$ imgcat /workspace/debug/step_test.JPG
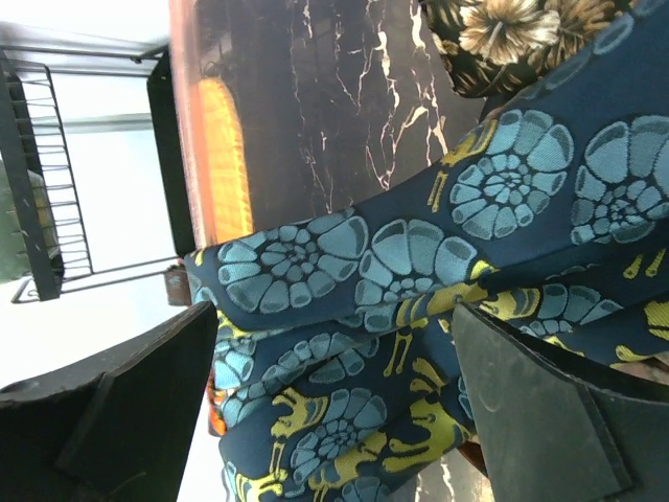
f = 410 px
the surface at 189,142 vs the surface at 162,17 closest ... The surface at 189,142.
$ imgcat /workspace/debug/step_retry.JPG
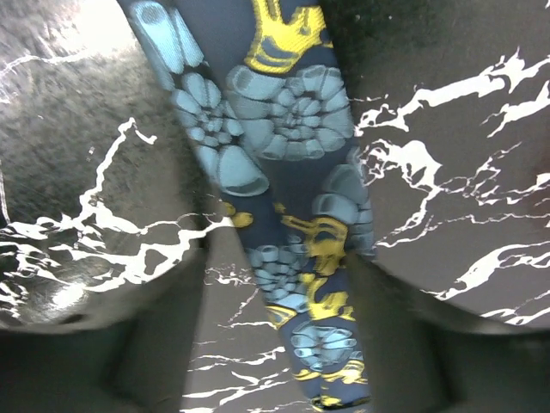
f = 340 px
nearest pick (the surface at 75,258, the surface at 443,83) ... The surface at 443,83.
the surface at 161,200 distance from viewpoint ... 131 mm.
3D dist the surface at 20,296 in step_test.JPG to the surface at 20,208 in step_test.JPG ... 111 mm.
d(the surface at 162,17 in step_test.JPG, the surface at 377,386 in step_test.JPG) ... 415 mm.
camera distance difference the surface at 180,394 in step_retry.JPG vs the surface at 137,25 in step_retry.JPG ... 22 mm.
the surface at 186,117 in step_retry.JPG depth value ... 107 mm.
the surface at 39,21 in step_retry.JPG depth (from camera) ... 92 mm.
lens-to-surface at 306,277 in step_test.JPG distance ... 156 mm.
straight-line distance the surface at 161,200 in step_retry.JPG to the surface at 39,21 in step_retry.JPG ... 65 mm.
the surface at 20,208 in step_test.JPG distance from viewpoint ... 406 mm.
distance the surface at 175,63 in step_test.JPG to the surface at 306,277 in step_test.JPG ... 90 mm.
